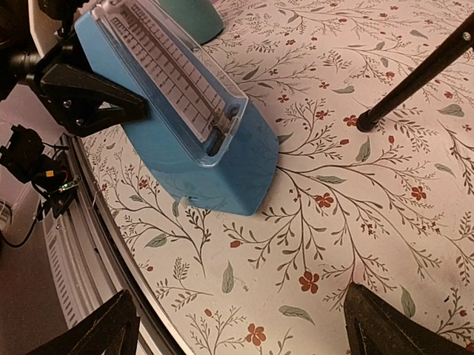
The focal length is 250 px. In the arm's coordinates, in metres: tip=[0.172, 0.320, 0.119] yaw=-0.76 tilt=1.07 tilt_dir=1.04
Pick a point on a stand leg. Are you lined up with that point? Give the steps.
Stand leg: at (441, 63)
Spot straight below the gripper: (295, 310)
Error right in the picture ≈ 0.135 m
Error up in the picture ≈ 0.106 m
Picture right, in the arm's axes = (cos(yaw), sin(yaw)) = (cos(-0.76), sin(-0.76)) = (0.725, -0.689)
Picture up, in the arm's axes = (-sin(yaw), cos(yaw)) = (0.689, 0.725)
Move = error right * picture right + error up * picture up = 0.135 * (0.725, -0.689) + 0.106 * (0.689, 0.725) = (0.171, -0.016) m
Target = tip + move = (0.172, 0.320) + (0.171, -0.016) = (0.343, 0.304) m
Distance to move = sqrt(0.171^2 + (-0.016)^2) = 0.172 m
Lined up (within 0.02 m)? 0.172 >= 0.02, so no
